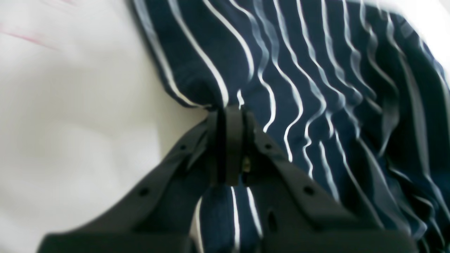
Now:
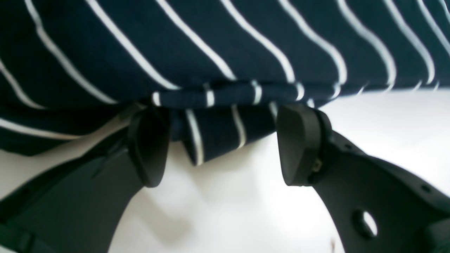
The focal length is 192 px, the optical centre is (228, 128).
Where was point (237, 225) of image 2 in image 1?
out of view
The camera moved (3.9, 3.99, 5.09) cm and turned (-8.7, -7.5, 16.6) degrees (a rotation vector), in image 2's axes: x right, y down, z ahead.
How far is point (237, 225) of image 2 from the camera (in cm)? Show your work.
Same point in image 1: out of view, so can't triangulate
Estimated depth ≈ 12.2 cm
